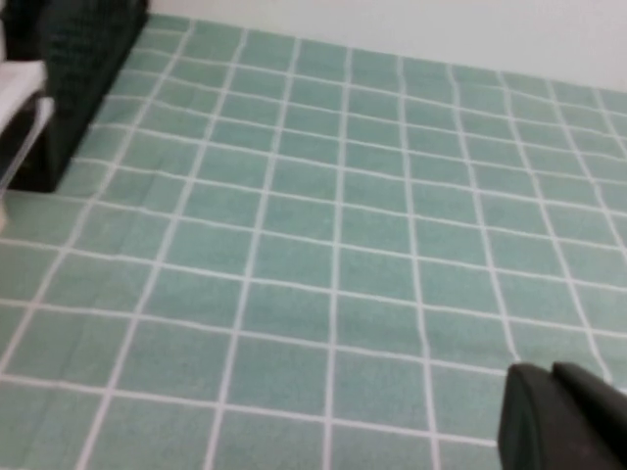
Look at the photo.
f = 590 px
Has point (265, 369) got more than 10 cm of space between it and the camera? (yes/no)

Yes.

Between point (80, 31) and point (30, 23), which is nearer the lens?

point (30, 23)

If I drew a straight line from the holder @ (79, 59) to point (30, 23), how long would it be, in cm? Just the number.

7.3

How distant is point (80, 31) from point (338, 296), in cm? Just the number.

21.0

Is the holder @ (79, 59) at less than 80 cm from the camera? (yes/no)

Yes.

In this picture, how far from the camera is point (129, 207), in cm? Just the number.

33.3

